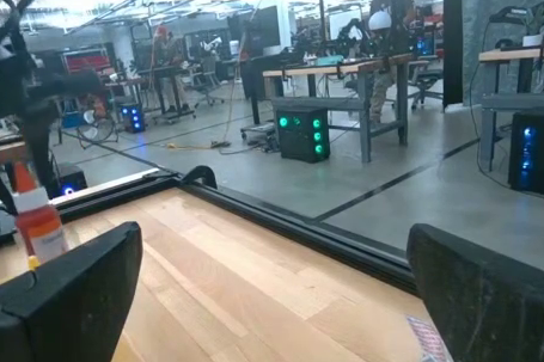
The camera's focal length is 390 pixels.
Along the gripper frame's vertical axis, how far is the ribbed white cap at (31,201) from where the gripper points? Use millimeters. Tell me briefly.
Move 71 mm down.
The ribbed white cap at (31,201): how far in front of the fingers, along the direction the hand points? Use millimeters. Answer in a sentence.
In the pointing direction, the distance still to close between the jaws and the ribbed white cap at (31,201) is 208 mm.
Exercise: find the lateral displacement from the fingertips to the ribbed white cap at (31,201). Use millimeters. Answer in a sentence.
Taken left-right from the claw, the ribbed white cap at (31,201) is located 184 mm to the left.
